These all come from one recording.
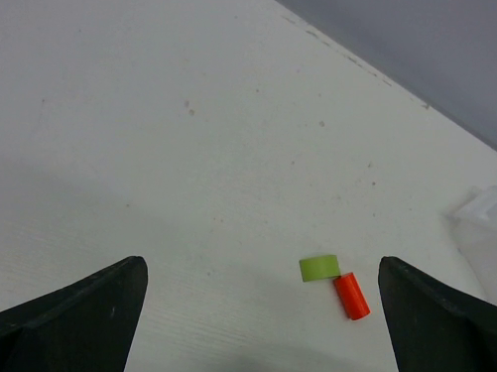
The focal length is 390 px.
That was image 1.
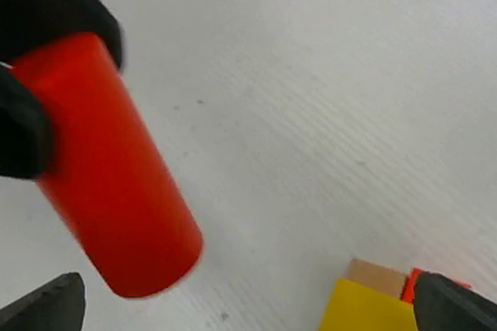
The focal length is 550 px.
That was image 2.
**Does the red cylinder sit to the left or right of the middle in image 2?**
Left.

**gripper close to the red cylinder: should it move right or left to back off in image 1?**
Left.

